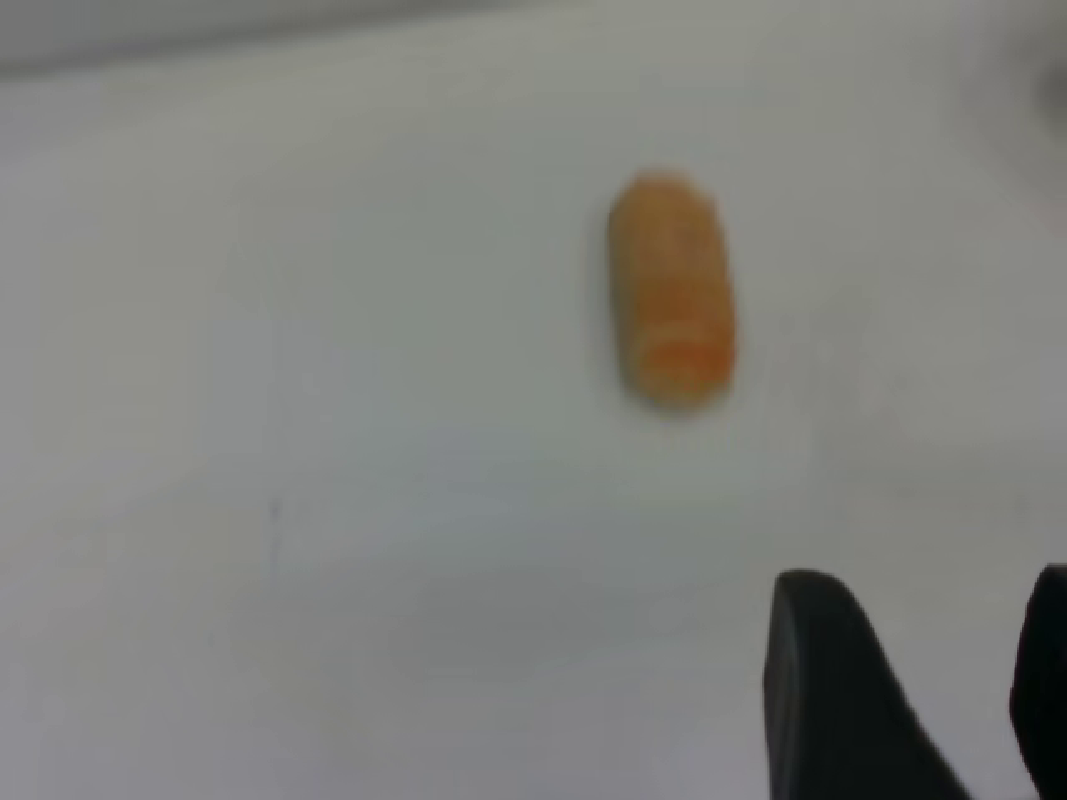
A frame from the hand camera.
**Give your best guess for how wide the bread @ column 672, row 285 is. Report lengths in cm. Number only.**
6.3

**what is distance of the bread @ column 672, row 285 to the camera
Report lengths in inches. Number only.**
20.7

